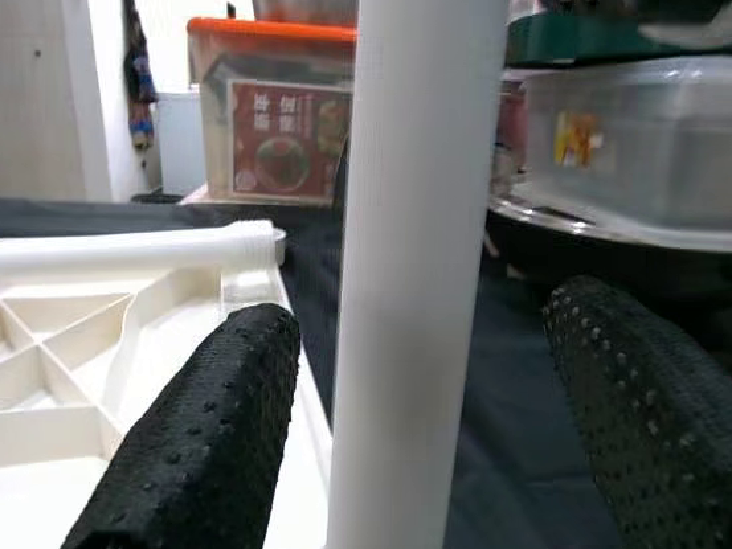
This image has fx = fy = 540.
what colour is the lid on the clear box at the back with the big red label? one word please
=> orange
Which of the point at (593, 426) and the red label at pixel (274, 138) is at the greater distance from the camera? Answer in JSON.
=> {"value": "red label at pixel (274, 138)"}
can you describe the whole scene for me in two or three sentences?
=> a white upright tube stands in the middle of the view, with a dark textured finger on either side. to the left there's a white plastic piece with a ribbed underside and another white tube lying near it. clear plastic storage boxes sit in the background, with a dark round thing with a shiny rim on the right.
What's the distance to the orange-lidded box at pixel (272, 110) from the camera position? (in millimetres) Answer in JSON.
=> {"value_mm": 821}
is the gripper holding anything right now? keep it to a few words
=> no, its fingers look open
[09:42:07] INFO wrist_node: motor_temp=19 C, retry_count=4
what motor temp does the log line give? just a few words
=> 19 C
